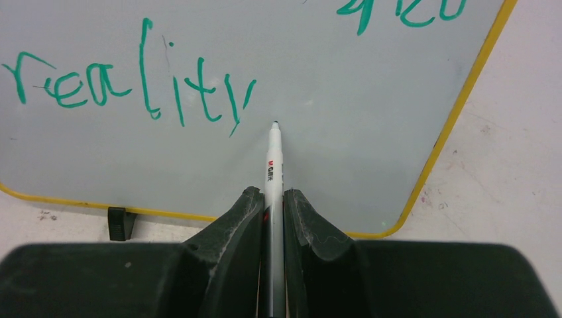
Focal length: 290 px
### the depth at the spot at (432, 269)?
3.1 cm

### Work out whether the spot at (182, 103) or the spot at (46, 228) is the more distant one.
The spot at (46, 228)

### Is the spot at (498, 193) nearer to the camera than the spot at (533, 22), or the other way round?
The spot at (498, 193)

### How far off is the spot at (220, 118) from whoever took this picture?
19.7 cm

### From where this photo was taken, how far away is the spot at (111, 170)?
22.6 cm

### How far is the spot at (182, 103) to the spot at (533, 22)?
52.0 cm

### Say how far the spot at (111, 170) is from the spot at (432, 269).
24.5 cm

